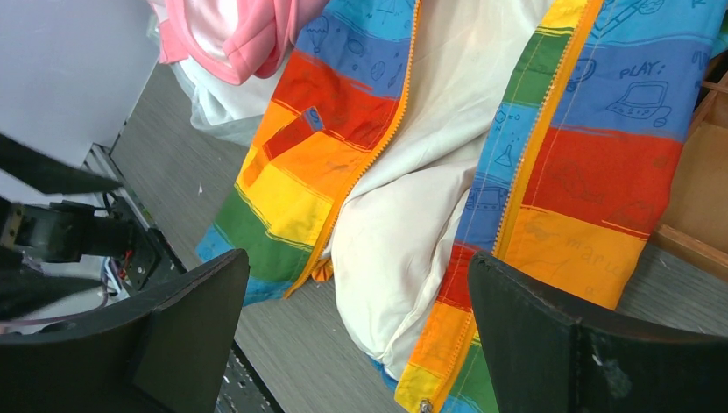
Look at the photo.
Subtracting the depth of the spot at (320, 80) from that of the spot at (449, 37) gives -0.05 meters.
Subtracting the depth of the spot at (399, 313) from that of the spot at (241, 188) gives 0.15 meters.
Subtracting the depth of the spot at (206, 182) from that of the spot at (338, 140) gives -0.19 meters.
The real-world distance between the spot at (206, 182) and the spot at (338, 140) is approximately 0.28 meters.
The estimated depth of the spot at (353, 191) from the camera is 0.32 meters.
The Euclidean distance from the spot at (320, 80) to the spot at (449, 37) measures 0.13 meters.
